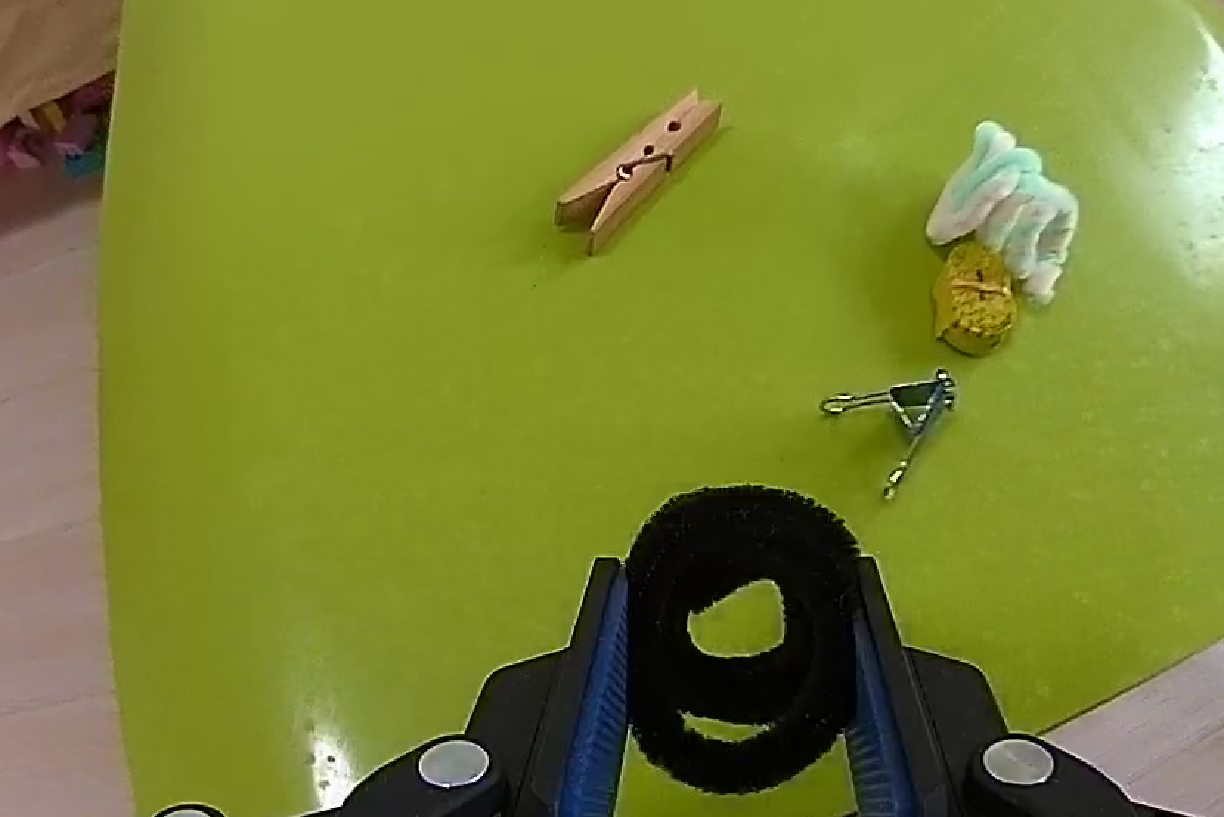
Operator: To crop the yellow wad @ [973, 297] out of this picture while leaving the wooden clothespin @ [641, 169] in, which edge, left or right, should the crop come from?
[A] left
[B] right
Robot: B
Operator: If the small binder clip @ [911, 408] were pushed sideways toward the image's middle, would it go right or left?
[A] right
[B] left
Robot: B
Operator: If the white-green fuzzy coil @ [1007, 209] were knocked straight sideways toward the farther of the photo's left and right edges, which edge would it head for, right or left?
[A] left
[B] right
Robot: A
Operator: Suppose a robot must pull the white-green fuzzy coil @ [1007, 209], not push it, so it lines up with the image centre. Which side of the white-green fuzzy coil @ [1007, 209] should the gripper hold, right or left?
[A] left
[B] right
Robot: A
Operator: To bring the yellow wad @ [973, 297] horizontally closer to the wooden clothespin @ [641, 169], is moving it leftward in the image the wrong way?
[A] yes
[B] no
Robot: B
